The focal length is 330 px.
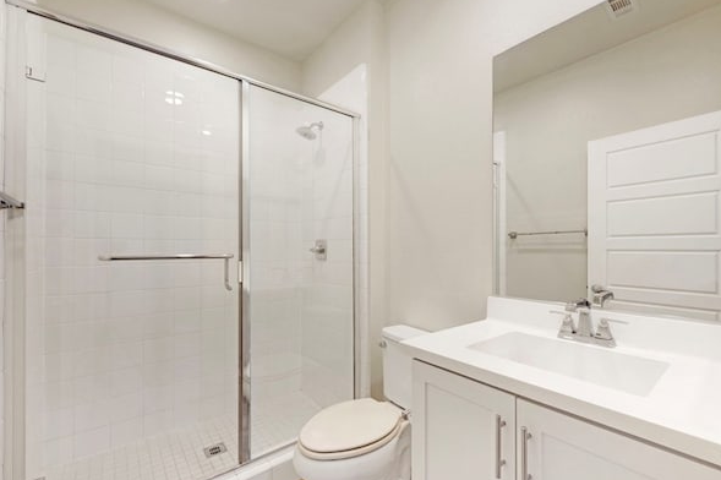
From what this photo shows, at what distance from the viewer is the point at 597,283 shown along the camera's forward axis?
1102mm

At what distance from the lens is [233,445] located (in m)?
1.73

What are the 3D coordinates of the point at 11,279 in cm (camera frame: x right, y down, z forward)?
(-117, 13, 114)

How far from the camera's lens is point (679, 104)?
0.94m

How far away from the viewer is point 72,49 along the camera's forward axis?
1.69 metres

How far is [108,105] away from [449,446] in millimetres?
2280

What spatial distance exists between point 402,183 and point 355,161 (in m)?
0.35

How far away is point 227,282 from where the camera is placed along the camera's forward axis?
1.84 metres

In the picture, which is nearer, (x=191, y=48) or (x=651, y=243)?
(x=651, y=243)

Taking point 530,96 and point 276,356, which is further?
point 276,356

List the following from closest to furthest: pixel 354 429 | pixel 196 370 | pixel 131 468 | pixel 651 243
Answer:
pixel 651 243, pixel 354 429, pixel 131 468, pixel 196 370

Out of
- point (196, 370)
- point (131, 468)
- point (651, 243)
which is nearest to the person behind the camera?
point (651, 243)

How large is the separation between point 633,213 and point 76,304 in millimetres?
2502

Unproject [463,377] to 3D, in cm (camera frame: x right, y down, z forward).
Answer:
(28, 37, 86)

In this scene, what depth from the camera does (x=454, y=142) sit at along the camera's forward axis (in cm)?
156

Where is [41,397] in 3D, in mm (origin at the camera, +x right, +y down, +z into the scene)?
(-1558, 770, 1648)

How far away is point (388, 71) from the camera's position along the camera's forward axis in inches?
77.6

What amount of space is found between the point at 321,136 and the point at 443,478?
189 cm

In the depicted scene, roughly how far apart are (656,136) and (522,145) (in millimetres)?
435

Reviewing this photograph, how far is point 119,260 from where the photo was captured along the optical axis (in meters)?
1.81

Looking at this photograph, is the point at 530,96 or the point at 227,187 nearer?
the point at 530,96

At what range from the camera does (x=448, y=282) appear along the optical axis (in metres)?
1.58

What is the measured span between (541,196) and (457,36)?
0.88 meters
